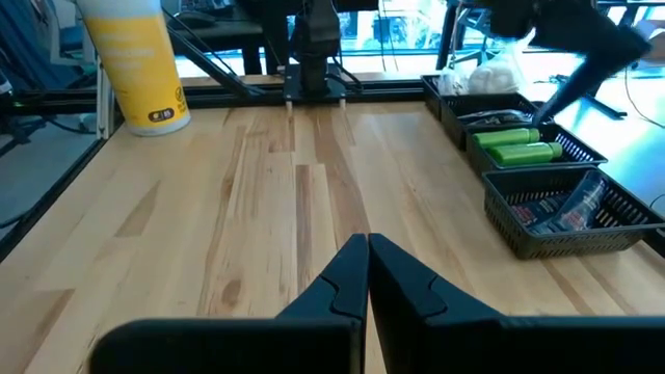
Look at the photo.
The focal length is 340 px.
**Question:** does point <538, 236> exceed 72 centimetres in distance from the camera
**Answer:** no

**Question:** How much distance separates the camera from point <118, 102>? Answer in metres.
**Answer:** 0.556

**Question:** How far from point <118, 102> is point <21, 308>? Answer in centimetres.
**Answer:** 35.7

